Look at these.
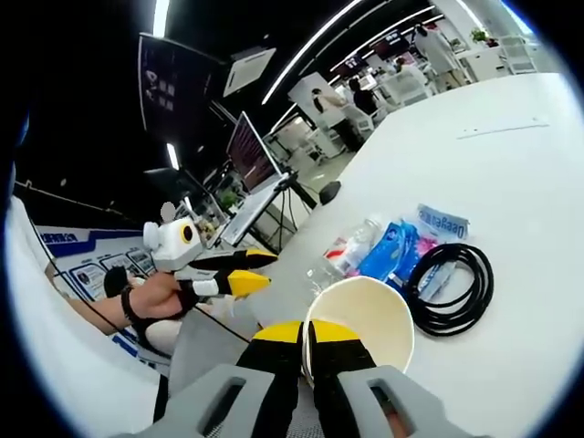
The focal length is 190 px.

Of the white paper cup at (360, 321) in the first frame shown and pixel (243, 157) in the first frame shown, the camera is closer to the white paper cup at (360, 321) in the first frame shown.
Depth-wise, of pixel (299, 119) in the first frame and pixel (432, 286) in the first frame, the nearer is pixel (432, 286) in the first frame.
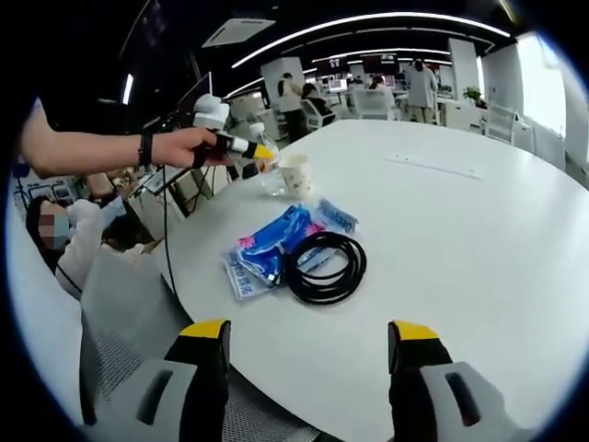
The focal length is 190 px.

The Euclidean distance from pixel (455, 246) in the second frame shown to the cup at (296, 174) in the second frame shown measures 316 millimetres.
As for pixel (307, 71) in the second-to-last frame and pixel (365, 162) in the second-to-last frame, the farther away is pixel (307, 71) in the second-to-last frame.
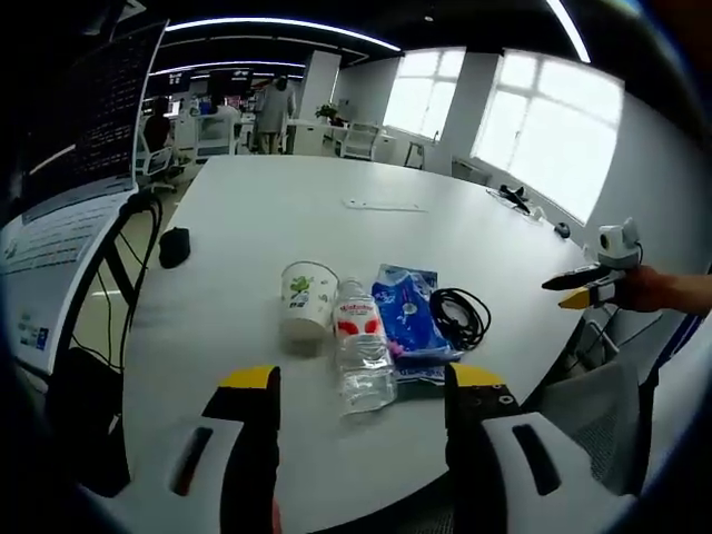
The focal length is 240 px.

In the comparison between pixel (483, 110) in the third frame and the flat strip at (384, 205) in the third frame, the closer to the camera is the flat strip at (384, 205) in the third frame.
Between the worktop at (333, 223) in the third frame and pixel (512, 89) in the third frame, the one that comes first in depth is the worktop at (333, 223) in the third frame.
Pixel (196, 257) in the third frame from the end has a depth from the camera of 265 millimetres.
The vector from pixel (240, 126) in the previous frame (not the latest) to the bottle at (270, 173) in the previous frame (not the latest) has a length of 4810 millimetres.
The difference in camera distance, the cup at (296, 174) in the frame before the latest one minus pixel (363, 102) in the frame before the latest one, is -1879 millimetres.
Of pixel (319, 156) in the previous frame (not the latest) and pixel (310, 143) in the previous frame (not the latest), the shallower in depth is pixel (319, 156) in the previous frame (not the latest).
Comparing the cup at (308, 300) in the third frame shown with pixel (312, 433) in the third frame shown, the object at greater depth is the cup at (308, 300) in the third frame shown.
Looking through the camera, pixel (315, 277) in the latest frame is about 266 millimetres away.
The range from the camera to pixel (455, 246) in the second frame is 231 millimetres.
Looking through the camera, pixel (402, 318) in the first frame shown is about 115 millimetres away.
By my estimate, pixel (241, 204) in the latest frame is 499 millimetres from the camera.
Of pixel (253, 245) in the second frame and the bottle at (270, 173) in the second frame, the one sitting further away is the bottle at (270, 173) in the second frame.
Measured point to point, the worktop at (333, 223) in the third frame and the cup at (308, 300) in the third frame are 303 millimetres apart.
